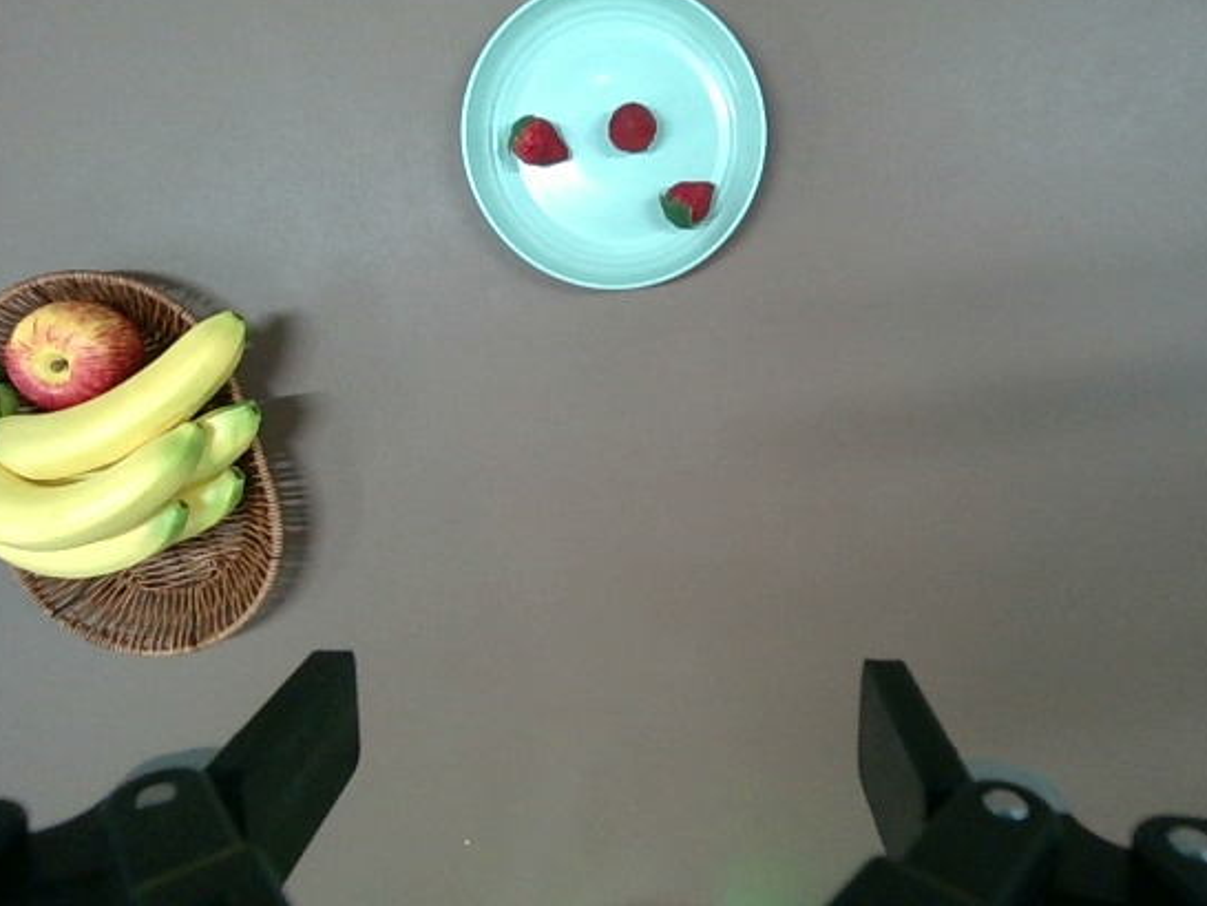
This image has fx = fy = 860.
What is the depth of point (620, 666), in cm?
65.0
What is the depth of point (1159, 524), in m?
0.625
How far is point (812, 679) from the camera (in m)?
0.650
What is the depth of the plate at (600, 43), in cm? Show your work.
Physical span: about 19.9 cm
Opposite edges: (463, 132), (765, 132)
Span in pixels = 765 - 463 = 302 px
Depth = focal length * physical span / span in pixels = 860 * 19.9 / 302 = 56.7 cm
